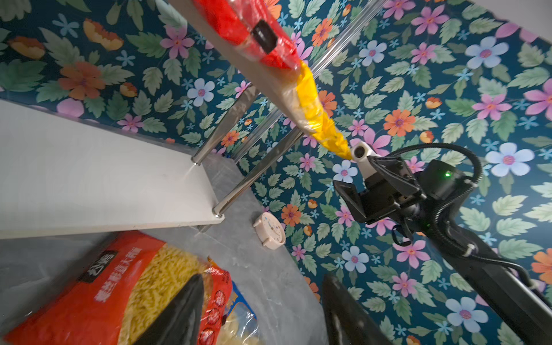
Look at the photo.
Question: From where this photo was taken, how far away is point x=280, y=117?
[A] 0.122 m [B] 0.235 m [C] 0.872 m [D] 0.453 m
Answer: C

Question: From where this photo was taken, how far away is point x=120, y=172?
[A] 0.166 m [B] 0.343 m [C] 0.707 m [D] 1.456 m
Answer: B

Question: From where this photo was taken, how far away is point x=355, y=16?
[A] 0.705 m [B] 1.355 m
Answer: A

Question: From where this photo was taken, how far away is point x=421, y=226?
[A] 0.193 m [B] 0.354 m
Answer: B

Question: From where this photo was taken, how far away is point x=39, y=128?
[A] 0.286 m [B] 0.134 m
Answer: A

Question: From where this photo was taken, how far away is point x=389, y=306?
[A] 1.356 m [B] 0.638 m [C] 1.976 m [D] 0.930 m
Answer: B

